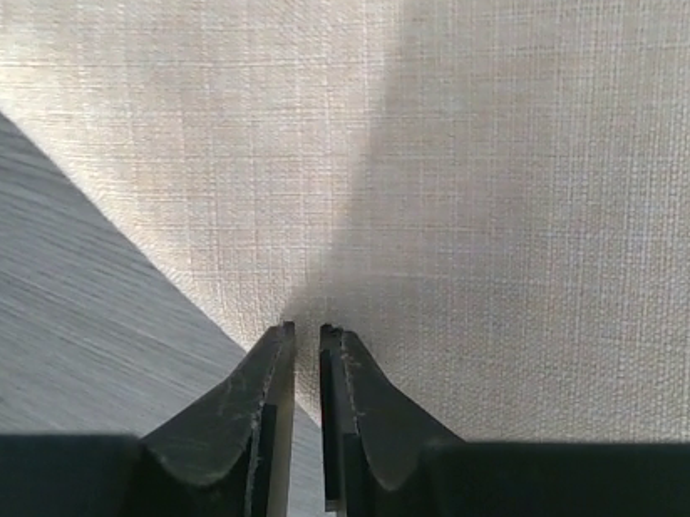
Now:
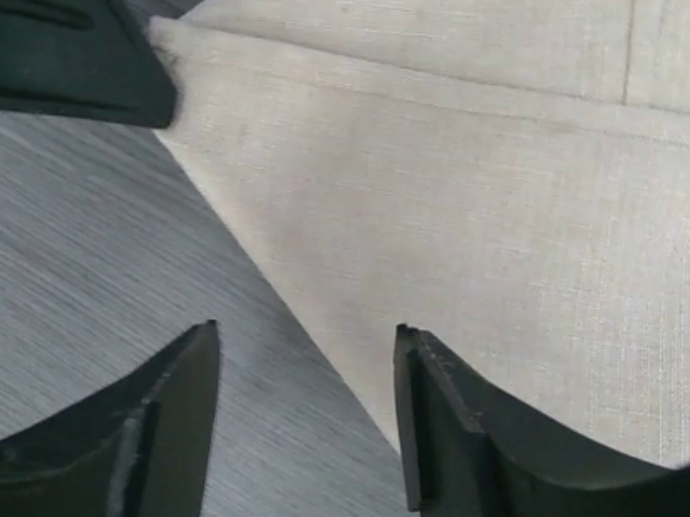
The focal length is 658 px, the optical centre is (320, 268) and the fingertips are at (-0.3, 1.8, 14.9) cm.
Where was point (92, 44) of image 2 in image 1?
out of view
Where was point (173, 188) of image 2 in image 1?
[40, 167]
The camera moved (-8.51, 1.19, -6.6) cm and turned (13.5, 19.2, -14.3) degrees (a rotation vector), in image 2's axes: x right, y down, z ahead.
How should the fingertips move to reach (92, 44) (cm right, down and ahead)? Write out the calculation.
Same point in image 1: out of view, so can't triangulate
Depth by eye ~ 16.9 cm
Right of the camera = (x - centre x) * depth / focal length = (92 - 320) * 16.9 / 658 = -5.9 cm
Down from the camera = (y - centre y) * depth / focal length = (44 - 268) * 16.9 / 658 = -5.8 cm
From the fingertips = (right, down, depth) - fingertips = (-5.9, -5.8, 16.9) - (-0.3, 1.8, 14.9) = (-5.6, -7.6, 2.0) cm
Between the fingers? no
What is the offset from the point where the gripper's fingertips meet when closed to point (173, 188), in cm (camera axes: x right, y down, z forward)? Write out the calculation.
Same point in image 1: (40, 167)
Lens distortion: small
Without the rotation = (40, 167) rotated by (-13.5, -19.2, 14.3) degrees = (-240, 207)
Shift in x = -240 - 173 = -413 px
Pixels from centre = -240 - 320 = -560 px
Depth = (focal length * move right - pixels from centre * move ahead) / shift = (658 * (-8.51) - (-560) * (-6.6)) / (-413) = (-5599.58 - 3696) / (-413) = -9295.58 / (-413) = 22.5 cm
Right of the camera = (x - centre x) * depth / focal length = (173 - 320) * 22.5 / 658 = -5.0 cm
Down from the camera = (y - centre y) * depth / focal length = (188 - 268) * 22.5 / 658 = -2.7 cm
From the fingertips = (right, down, depth) - fingertips = (-5.0, -2.7, 22.5) - (-0.3, 1.8, 14.9) = (-4.7, -4.5, 7.6) cm
Between the fingers? no
